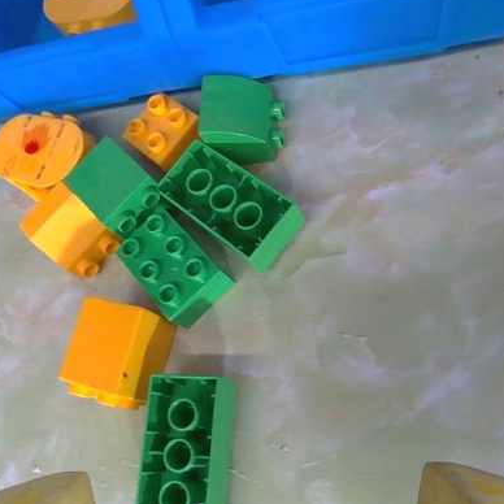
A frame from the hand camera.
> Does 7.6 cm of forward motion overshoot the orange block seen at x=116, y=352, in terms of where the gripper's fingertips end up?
Nope.
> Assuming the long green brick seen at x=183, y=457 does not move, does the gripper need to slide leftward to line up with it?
Yep.
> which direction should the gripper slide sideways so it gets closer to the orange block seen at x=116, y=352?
left
